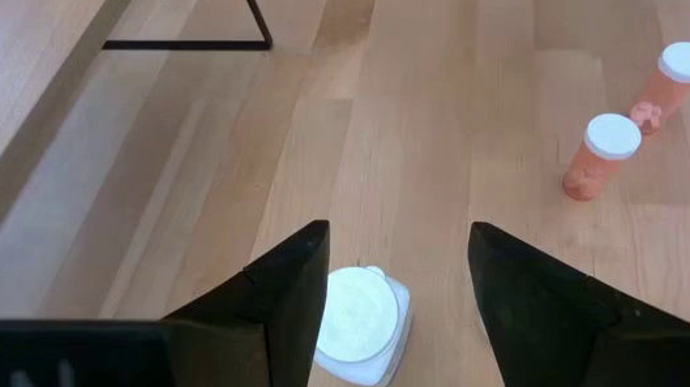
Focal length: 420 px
does the white bottle near <359, 321> fall within 0.2 metres of gripper tips
Reply YES or NO.
=> YES
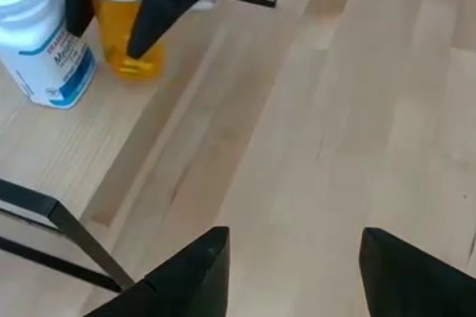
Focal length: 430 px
does the orange bottle near <121, 16> fall within 0.09 metres of gripper tips
Reply YES or NO.
=> NO
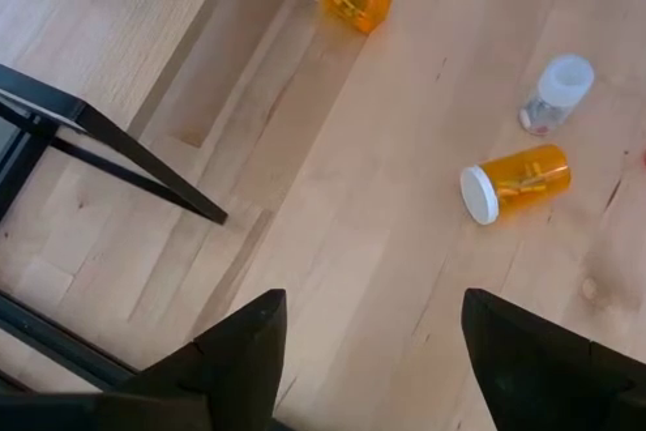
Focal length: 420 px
does the orange bottles near <513, 180> fall within 0.4 metres of gripper tips
Reply YES or NO.
=> YES
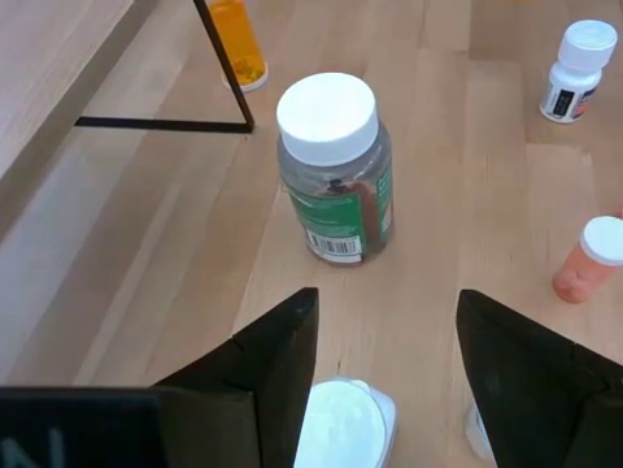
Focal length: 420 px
does the white-capped bottle near <345, 423> fall within 0.15 metres of gripper tips
Reply YES or NO.
=> YES
